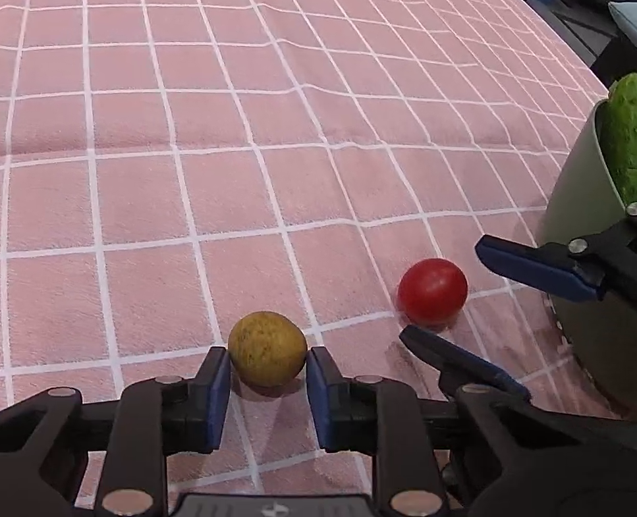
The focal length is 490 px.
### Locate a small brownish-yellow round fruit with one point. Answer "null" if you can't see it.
267,348

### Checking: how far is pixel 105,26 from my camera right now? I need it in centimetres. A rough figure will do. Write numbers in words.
twenty-five centimetres

